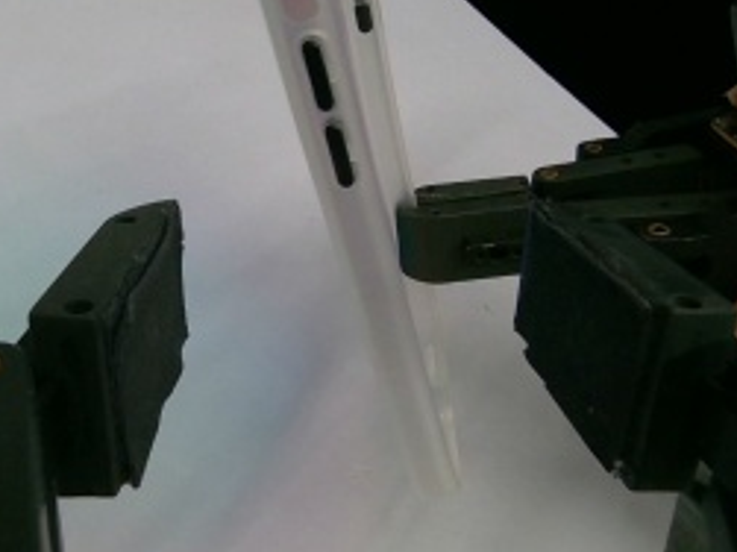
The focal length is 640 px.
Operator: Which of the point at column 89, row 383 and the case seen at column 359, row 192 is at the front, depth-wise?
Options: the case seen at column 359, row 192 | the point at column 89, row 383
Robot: the point at column 89, row 383
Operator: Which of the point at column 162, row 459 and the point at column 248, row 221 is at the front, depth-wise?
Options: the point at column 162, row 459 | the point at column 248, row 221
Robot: the point at column 162, row 459
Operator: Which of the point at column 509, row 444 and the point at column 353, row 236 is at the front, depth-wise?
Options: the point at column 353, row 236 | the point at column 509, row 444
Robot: the point at column 353, row 236
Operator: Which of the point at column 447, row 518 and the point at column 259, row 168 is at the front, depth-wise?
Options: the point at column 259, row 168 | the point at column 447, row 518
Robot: the point at column 447, row 518
